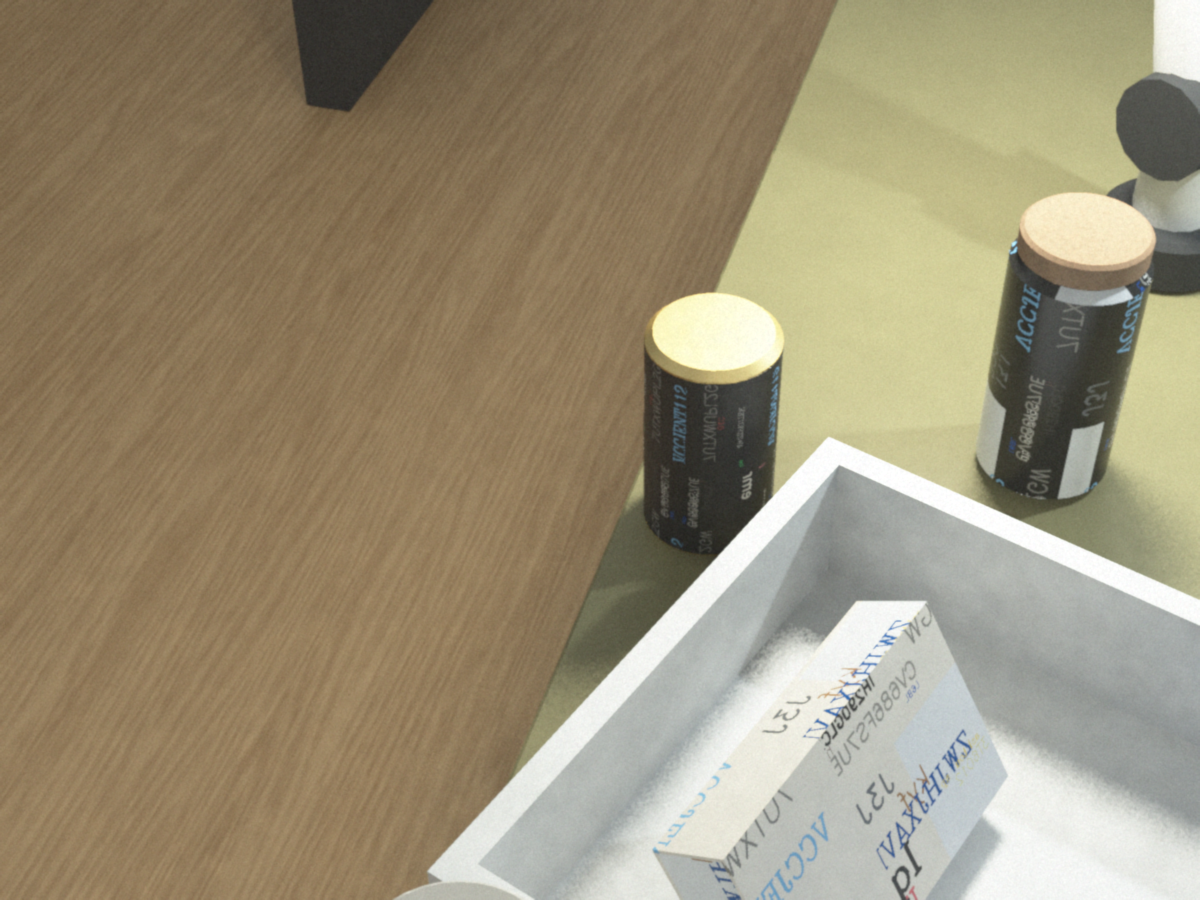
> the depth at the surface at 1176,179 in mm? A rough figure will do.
1008 mm
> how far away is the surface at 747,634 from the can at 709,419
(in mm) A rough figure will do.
102 mm
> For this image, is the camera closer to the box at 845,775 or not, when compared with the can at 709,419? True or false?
true
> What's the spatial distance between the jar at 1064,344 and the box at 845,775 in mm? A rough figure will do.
269 mm
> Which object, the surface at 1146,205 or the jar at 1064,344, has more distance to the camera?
the surface at 1146,205
